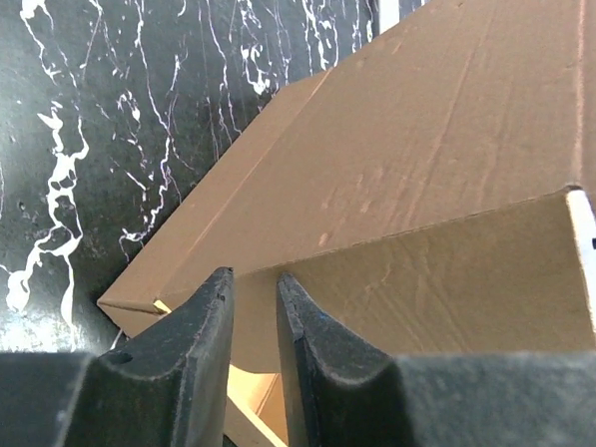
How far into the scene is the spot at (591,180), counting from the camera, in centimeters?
I'd estimate 9.8 centimeters.

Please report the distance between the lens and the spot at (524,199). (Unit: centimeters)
The depth is 10.5 centimeters.

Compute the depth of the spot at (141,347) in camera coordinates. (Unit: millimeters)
I'd say 77 millimeters.

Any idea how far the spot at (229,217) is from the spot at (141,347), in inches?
Somewhere around 6.1 inches.

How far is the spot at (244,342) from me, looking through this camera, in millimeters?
The depth is 185 millimeters.

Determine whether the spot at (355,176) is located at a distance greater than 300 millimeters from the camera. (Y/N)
N.

